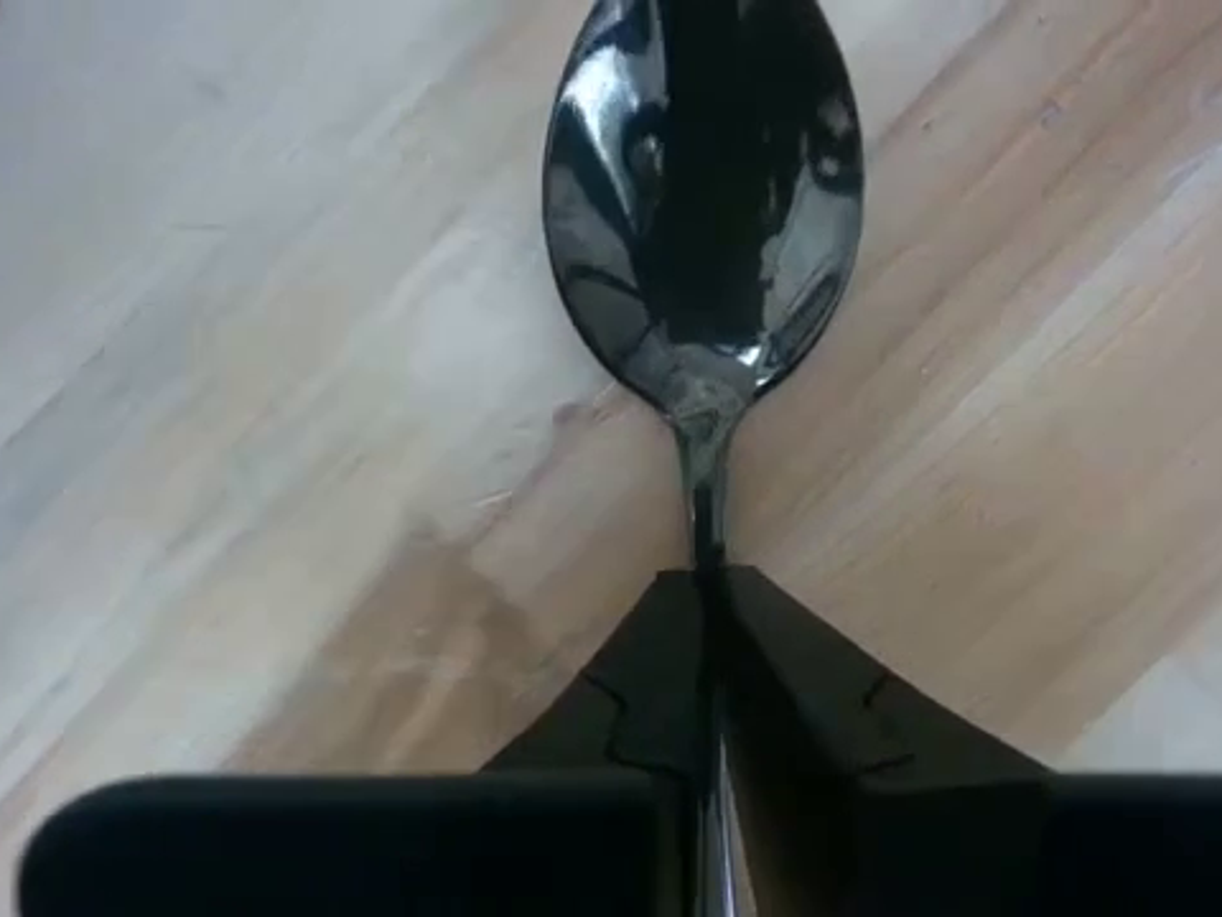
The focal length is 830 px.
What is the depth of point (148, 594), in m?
0.111
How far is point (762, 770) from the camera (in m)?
0.080
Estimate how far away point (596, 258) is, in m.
0.100
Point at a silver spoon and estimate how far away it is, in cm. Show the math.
Location: (703, 174)
Edges: (561, 290), (841, 290)
Size in pixels = 841 - 561 = 280 px
Actual size ~ 3.4 cm
Distance = focal length * actual size / size in pixels = 830 * 3.4 / 280 = 10.1 cm
